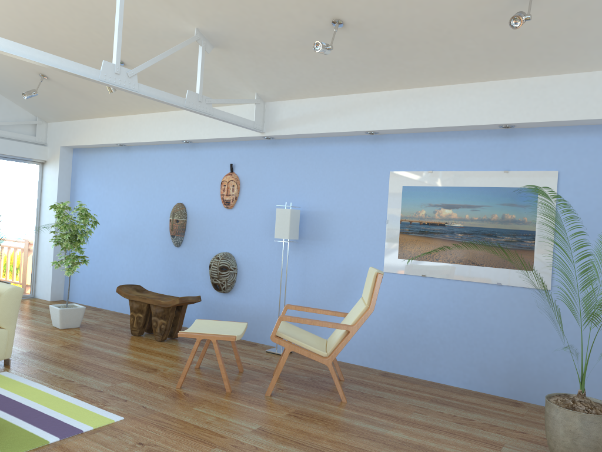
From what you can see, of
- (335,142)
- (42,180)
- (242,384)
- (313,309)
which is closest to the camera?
(242,384)

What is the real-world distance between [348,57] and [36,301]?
560cm

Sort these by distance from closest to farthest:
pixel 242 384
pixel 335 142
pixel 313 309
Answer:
pixel 242 384
pixel 313 309
pixel 335 142

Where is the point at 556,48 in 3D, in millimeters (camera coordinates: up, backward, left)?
(1257, -3697, -1812)

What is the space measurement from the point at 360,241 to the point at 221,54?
7.15 ft

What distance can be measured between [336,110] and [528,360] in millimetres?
2749

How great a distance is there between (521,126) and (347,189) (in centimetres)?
167

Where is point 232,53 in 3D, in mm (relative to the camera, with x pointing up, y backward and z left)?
(1580, -4772, 627)

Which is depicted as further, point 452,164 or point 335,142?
point 335,142

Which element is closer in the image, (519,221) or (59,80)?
(519,221)

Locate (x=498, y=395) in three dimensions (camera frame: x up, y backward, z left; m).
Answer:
(-1.39, -4.27, -1.62)

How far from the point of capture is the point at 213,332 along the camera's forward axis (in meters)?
4.11

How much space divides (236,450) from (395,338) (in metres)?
2.23

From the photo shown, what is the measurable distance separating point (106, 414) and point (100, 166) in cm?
464

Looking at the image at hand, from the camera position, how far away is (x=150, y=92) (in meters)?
4.18

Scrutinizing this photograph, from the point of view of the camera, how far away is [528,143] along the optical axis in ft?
13.8

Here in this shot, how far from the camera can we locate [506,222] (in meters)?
4.28

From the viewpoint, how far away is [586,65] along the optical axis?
12.4 ft

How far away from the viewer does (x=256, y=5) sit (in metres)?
4.09

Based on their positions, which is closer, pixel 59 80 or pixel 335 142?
pixel 335 142

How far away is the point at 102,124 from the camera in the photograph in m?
6.90

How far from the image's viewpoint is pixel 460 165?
14.8 feet

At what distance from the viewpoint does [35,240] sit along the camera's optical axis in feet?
24.9
